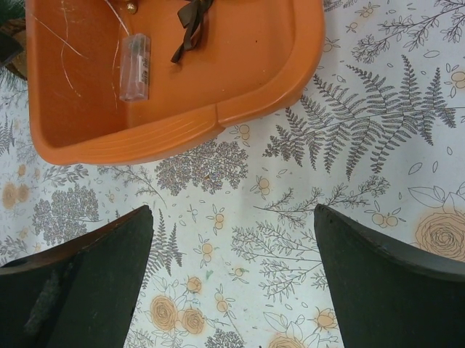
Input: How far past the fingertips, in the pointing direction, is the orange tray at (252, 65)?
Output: Something like 18.9 centimetres.
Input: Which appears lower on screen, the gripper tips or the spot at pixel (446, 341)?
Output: In the photo, the spot at pixel (446, 341) appears lower than the gripper tips.
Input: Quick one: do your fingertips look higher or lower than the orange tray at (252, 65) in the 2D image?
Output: In the 2D image, the fingertips appear lower than the orange tray at (252, 65).
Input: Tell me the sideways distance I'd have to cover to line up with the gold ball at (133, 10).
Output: It's 12.6 centimetres to the left.
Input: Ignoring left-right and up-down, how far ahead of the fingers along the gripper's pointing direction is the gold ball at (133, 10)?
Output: 30.9 centimetres along the approach axis.
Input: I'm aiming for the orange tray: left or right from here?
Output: Easy: right.
